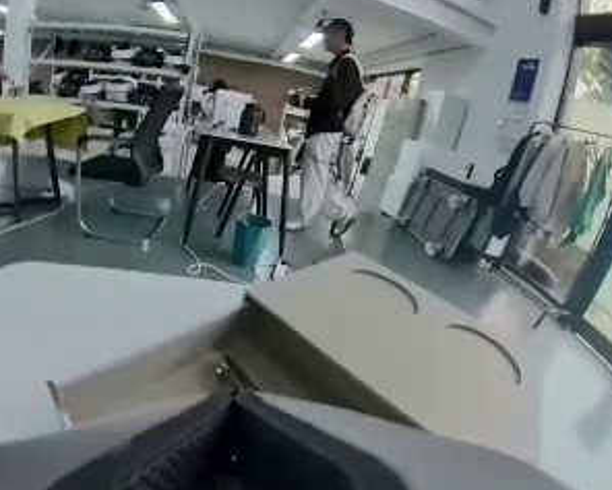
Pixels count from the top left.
- Relative to point 145,222, how far back does point 509,92 sit?
- ~0.90 m
- Is distance camera to point 468,129 smaller than 2 m?
- no
- From the camera, how far is point 25,201?
- ~1.64 m
- What is the distance between the camera and point 251,205?
- ~2.91 m
- Looking at this photo, would you say point 218,242 is nearer to the camera than point 145,67?
- yes
